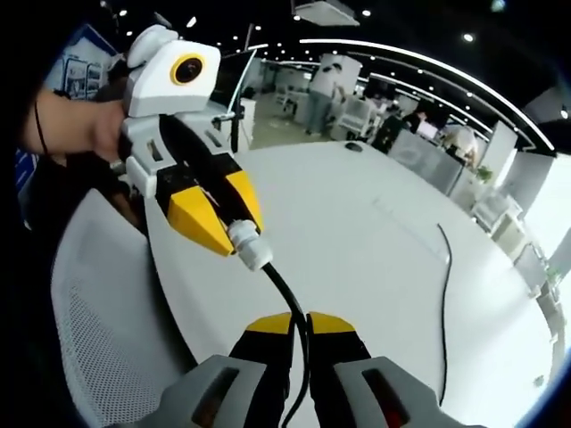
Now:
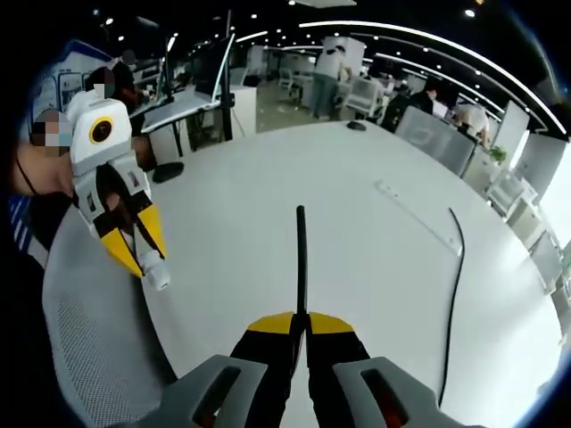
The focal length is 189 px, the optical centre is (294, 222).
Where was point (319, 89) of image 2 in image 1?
[313, 106]
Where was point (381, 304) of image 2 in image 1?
[385, 301]
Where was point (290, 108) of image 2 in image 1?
[282, 123]
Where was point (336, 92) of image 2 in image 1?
[329, 110]
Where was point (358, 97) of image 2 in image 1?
[351, 117]
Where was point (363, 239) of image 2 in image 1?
[366, 247]
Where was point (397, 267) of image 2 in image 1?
[395, 271]
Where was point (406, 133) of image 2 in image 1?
[398, 154]
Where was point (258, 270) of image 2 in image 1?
[280, 272]
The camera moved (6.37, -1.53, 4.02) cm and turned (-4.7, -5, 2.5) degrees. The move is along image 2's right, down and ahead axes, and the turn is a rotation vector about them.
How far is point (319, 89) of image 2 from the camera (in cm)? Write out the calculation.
Same point in image 1: (313, 106)
Lens distortion: too large to triangulate
Depth ≈ 285.2 cm
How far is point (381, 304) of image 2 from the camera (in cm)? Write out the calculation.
Same point in image 1: (385, 301)
Lens distortion: too large to triangulate
Depth ≈ 25.6 cm
